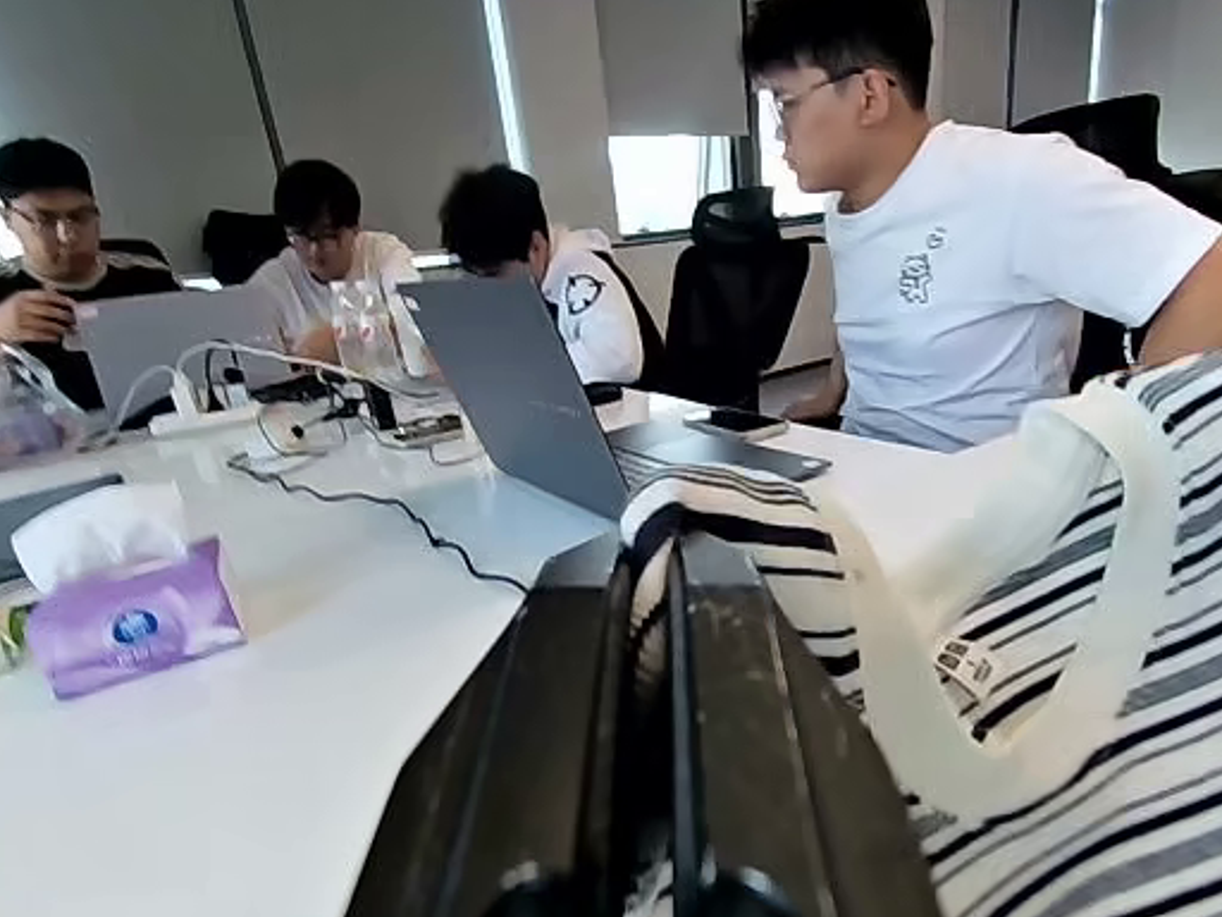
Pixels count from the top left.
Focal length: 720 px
If you measured from the camera, would the purple tissue box or the cream collar be closer? Reply in plain English. -> It looks like the cream collar is nearer.
How wide is the white tissue where the fingers would close on it, in centimeters? Reply in plain English. -> 5.8 cm
How far apart, point to point, are the purple tissue box near (132, 619) and the white tissue near (103, 533), in centimeters? Reply in plain English. -> It's about 7.5 cm.
